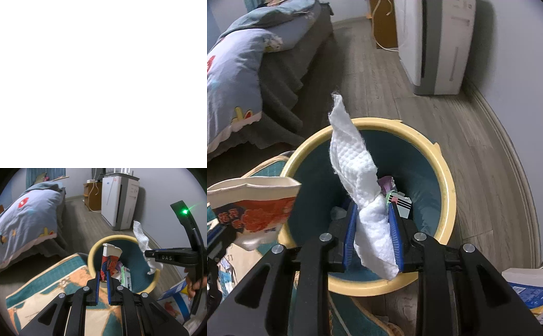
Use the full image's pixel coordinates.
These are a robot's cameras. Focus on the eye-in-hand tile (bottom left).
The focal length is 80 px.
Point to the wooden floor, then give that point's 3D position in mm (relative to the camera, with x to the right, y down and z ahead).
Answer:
[83,222], at (-256, -384, 914)

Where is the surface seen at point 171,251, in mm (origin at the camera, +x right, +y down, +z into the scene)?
(98, -3, 83)

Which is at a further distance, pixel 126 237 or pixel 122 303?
pixel 126 237

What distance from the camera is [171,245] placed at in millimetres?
468

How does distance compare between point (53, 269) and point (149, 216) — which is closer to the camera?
point (53, 269)

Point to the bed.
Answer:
(25, 217)

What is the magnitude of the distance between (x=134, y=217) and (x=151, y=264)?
31.55 inches

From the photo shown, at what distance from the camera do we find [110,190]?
573mm

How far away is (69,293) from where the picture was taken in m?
0.203

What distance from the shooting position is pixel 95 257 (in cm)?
27.7

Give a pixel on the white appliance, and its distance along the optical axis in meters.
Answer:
(116, 204), 0.598 meters

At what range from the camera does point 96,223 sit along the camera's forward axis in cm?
90.2

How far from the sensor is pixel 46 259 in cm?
54.1

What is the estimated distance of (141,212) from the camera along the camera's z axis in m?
0.688

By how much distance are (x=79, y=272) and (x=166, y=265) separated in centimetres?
70.1

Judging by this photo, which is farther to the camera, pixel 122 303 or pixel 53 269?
pixel 53 269

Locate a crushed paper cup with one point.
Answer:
(110, 261)

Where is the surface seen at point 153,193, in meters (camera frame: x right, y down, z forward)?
(0.434, -0.515, 0.437)

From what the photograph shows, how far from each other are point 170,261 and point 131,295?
8.2 centimetres

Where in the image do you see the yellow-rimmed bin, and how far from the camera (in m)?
(157, 277), 0.211 m

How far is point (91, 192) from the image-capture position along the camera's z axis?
2.996ft

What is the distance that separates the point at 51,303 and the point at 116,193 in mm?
738
